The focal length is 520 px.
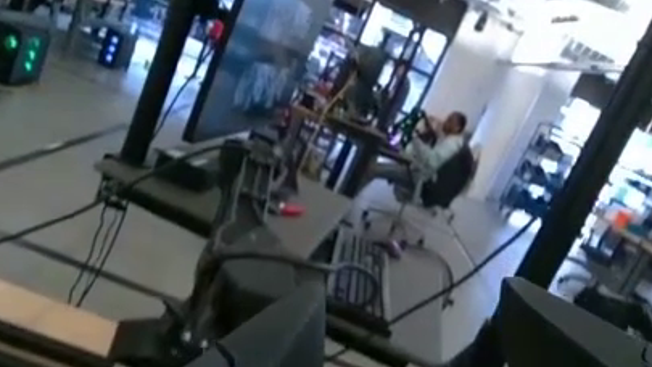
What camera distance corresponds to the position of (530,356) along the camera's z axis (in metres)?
0.09

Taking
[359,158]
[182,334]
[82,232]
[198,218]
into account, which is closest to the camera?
[182,334]

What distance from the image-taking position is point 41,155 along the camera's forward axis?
351.2cm

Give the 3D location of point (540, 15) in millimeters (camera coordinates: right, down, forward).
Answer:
(2120, -1661, 5076)

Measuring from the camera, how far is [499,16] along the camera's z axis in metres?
5.18

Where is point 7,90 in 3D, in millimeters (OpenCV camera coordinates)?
(-2553, -738, 4381)

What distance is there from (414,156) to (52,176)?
7.865ft

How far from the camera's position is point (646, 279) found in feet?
14.18

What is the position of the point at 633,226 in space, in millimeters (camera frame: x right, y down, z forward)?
(2673, 370, 4330)

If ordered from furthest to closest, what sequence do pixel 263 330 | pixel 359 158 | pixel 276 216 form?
pixel 359 158, pixel 276 216, pixel 263 330

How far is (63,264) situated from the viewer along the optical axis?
2.49 m

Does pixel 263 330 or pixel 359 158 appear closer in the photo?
pixel 263 330

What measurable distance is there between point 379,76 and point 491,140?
2.14m

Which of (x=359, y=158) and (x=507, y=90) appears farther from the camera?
(x=507, y=90)

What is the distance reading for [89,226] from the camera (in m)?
2.91

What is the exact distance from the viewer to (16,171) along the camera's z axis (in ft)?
10.44

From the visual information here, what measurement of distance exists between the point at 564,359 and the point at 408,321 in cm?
105.0

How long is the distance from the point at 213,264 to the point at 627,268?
4.91 meters

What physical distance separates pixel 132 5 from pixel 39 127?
198.2cm

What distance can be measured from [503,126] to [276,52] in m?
4.60

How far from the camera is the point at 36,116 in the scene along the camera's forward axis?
13.436ft

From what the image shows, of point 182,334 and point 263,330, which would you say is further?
point 182,334

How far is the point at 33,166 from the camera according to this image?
331.5 cm
